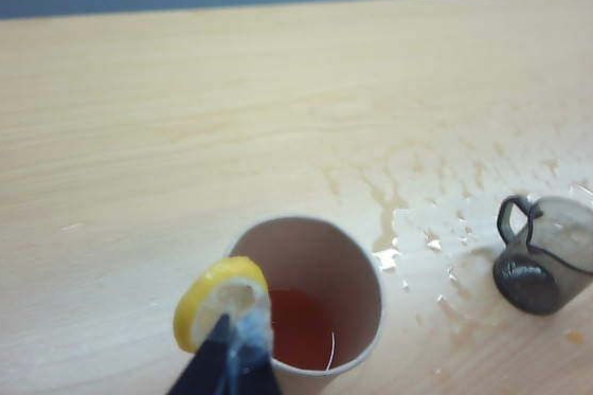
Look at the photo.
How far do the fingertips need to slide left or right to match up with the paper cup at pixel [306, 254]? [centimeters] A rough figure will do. right 2
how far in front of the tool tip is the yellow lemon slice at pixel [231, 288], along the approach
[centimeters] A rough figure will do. 8
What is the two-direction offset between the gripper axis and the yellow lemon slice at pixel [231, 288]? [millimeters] left 12, down 68
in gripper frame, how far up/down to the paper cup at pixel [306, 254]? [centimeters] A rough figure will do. down 9
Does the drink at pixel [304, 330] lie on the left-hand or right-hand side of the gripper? right
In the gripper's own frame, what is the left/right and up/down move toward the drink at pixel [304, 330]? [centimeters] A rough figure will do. right 2, down 14
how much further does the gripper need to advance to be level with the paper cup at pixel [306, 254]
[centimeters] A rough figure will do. 12
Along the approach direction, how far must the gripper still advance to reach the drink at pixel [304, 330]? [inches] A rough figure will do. 4
